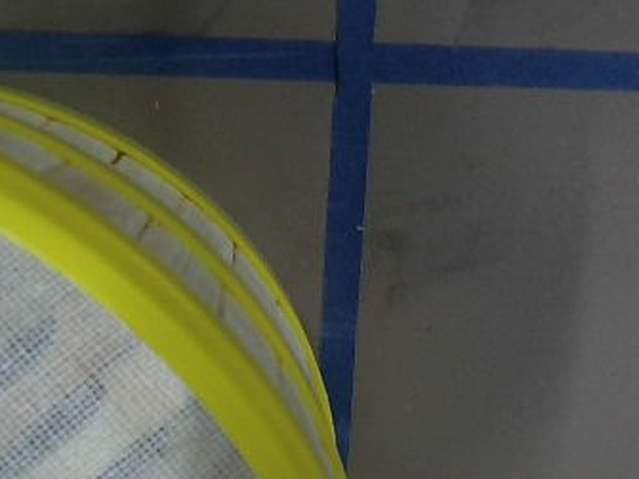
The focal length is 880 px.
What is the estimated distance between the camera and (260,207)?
9.30 inches

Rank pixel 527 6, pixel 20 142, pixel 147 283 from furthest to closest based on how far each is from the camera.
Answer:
pixel 527 6 → pixel 20 142 → pixel 147 283

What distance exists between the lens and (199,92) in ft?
0.749

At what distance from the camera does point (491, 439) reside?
25.6 cm

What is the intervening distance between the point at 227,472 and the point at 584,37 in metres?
0.148

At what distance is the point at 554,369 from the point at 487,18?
0.100 meters

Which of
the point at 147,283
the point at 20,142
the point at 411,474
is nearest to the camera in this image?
the point at 147,283

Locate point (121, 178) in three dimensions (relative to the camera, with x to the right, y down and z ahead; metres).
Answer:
(-0.036, -0.011, 0.159)

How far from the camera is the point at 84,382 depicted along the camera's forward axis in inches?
5.94

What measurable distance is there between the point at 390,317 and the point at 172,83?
8.6 centimetres

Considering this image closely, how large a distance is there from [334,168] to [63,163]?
0.099m

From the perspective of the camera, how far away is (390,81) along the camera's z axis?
0.231 metres

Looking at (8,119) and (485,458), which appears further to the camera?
(485,458)

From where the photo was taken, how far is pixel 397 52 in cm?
23.0

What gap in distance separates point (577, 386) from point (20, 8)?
0.182m

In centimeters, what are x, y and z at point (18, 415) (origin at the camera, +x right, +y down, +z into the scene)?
(-5.3, 3.1, 15.2)

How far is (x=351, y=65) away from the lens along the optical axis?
230 millimetres

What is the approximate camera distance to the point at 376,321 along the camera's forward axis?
0.806 feet

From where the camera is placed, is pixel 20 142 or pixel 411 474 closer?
pixel 20 142

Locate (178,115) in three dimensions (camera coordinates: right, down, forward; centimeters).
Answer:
(-3.6, -3.2, 22.9)

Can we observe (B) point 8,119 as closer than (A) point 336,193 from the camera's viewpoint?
Yes

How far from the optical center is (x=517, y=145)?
0.778 ft

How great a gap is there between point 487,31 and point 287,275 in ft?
0.270
